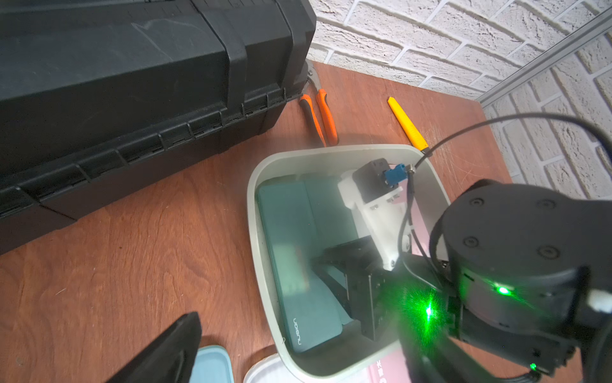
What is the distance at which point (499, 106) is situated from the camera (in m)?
0.677

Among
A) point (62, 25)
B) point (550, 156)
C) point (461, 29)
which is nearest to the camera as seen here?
point (62, 25)

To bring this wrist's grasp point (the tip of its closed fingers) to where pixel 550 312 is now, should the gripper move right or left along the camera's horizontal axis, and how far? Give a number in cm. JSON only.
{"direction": "right", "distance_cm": 13.1}

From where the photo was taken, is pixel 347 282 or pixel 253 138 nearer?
pixel 347 282

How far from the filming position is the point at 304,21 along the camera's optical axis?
0.210m

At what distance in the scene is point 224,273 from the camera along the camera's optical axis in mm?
275

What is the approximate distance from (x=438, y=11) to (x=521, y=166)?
51.2 centimetres

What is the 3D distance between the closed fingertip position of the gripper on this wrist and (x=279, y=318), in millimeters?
193

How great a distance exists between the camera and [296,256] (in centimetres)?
28.6

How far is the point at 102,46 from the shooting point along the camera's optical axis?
0.130 m

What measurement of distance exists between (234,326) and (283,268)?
0.086m

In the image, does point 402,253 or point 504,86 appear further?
point 504,86

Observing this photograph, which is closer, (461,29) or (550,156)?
(461,29)

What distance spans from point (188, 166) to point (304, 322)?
24.5 cm

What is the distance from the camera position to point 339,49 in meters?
0.465

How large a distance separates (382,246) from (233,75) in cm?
19.9

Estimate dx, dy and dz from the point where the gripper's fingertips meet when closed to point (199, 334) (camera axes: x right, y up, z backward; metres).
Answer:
(-0.044, -0.005, 0.003)

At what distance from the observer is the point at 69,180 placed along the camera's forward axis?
163 mm

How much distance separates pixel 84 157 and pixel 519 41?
0.852 m

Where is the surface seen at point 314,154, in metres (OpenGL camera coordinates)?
(0.019, 0.056, -0.309)

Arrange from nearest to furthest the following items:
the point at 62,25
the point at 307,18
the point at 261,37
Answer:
the point at 62,25 < the point at 261,37 < the point at 307,18

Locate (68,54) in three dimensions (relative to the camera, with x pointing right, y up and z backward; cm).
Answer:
(-13.3, 7.6, -12.2)

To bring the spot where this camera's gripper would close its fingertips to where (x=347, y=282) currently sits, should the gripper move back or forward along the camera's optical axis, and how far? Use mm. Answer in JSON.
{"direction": "forward", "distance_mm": 123}

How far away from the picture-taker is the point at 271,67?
0.219 meters

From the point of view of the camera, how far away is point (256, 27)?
18.2 centimetres

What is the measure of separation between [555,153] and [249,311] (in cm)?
84.9

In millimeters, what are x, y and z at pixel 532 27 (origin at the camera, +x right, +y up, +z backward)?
(538, 368, -497)
